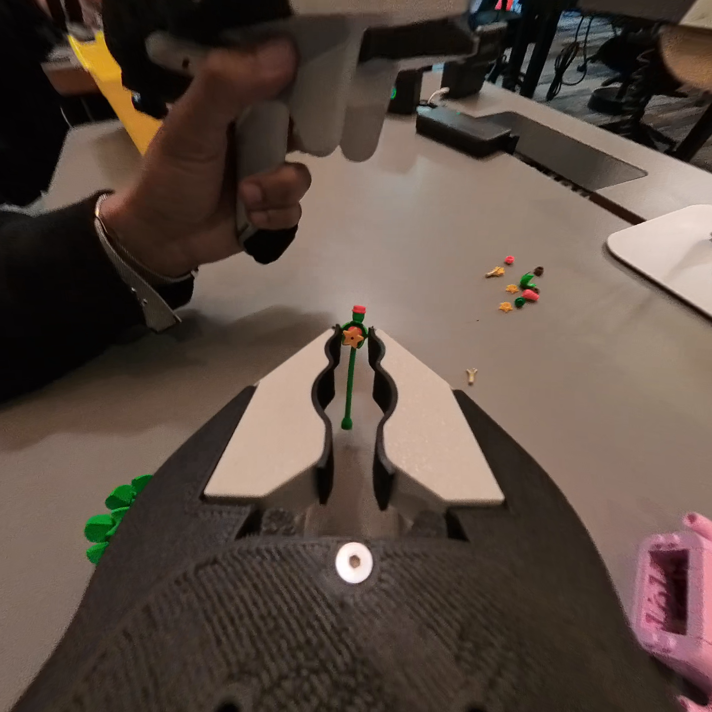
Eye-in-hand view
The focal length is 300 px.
(1) Distance of the green lego flower stem at (350, 379) from the lens, in cm?
Solution: Maybe 15.8 centimetres.
(2) Estimate the camera's range to the spot at pixel (25, 548). [cm]
Solution: It's 15.5 centimetres away.
(3) Distance of the spot at pixel (173, 288) from the lens, in cm?
Solution: Depth: 21.2 centimetres.
